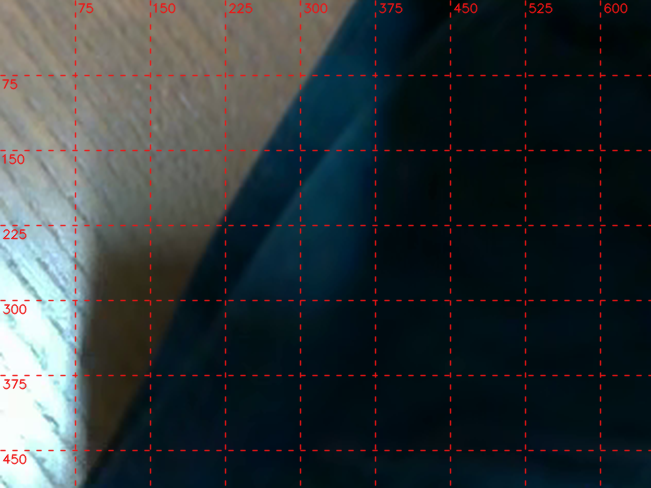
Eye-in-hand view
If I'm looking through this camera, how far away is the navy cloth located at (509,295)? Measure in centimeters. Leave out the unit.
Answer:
15.4
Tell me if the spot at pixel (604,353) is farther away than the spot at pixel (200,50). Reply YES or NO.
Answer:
YES
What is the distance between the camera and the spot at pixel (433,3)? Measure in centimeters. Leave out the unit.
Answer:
14.6
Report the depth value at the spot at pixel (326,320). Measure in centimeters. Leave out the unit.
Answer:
14.5
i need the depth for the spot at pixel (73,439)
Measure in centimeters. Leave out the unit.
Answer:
13.6
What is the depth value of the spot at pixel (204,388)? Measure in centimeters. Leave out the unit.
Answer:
14.0
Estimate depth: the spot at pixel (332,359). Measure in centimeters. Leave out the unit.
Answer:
14.6
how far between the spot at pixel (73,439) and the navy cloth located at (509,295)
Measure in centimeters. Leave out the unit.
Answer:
10.1
